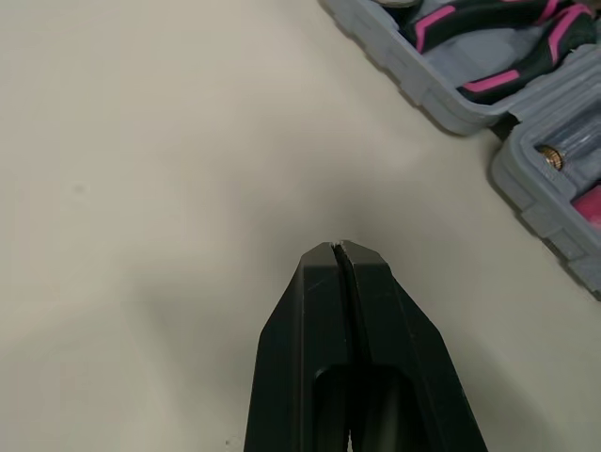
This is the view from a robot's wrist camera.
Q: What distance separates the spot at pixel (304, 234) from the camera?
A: Approx. 14.1 cm.
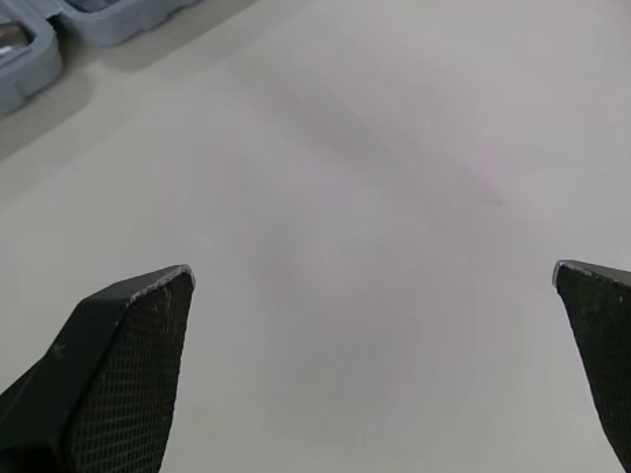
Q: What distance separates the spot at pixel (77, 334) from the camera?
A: Approx. 6.8 cm.
